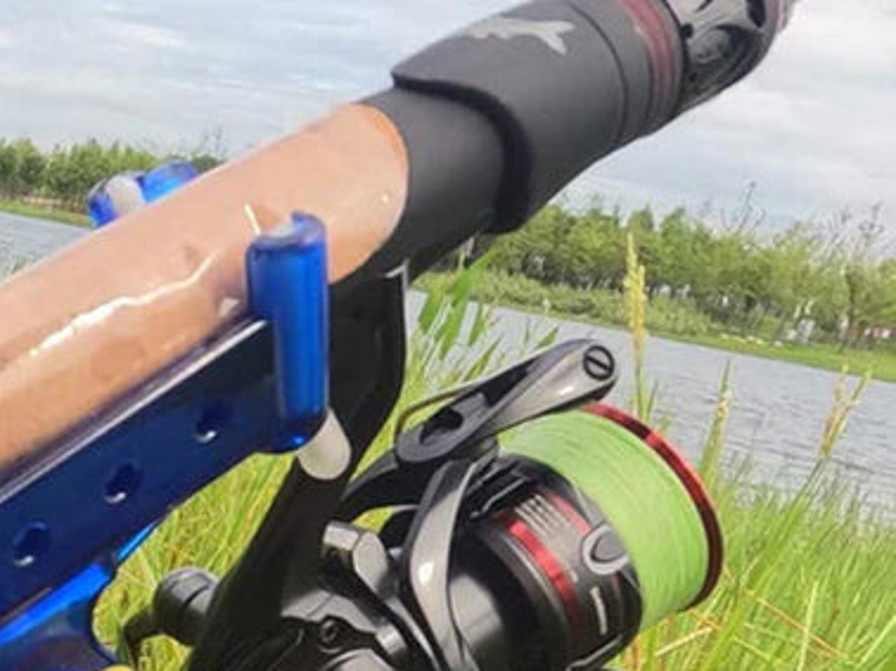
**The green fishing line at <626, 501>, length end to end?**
2 inches

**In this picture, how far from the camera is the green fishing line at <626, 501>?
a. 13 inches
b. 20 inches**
b.

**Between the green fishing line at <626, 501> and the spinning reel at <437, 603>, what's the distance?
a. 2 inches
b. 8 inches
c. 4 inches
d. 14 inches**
a.

